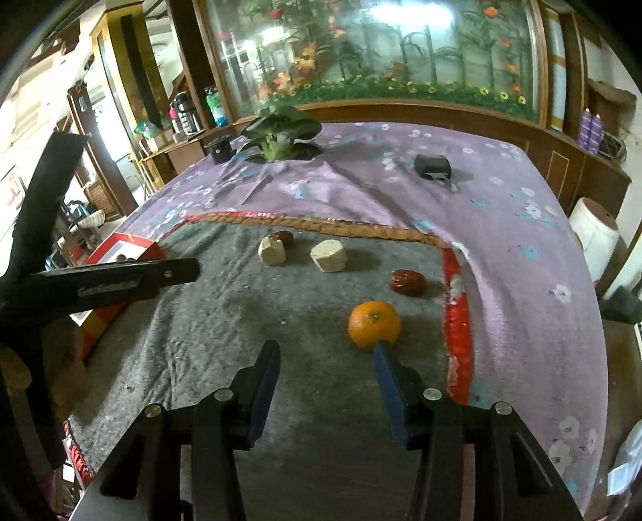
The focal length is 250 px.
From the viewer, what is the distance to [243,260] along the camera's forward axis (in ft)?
0.809

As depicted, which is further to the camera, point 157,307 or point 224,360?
point 157,307

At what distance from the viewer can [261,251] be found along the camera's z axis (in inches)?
8.65

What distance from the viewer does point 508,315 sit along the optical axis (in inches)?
6.02

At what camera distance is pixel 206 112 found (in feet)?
4.050

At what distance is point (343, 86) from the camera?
0.992 meters

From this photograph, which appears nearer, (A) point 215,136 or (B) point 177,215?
(B) point 177,215

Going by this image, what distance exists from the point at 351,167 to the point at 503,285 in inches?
11.39

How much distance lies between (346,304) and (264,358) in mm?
101

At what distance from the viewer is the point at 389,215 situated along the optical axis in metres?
0.244

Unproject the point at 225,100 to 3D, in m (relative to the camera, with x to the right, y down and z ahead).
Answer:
(-0.612, -1.153, 1.142)

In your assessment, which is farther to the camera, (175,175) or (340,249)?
(175,175)

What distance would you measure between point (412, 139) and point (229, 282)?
0.456 m

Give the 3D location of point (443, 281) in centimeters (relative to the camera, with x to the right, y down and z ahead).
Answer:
(9.4, -0.3, 17.8)

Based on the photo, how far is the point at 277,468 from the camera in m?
0.118

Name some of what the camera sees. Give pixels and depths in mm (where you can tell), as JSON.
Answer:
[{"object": "green plant", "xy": [281, 136], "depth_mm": 362}, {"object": "white roll", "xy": [594, 237]}, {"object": "purple flowered cloth", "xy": [502, 209], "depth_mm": 238}, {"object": "black cup", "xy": [219, 150], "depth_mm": 518}]

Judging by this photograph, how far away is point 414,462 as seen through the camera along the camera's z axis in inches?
4.18

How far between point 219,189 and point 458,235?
1.300ft
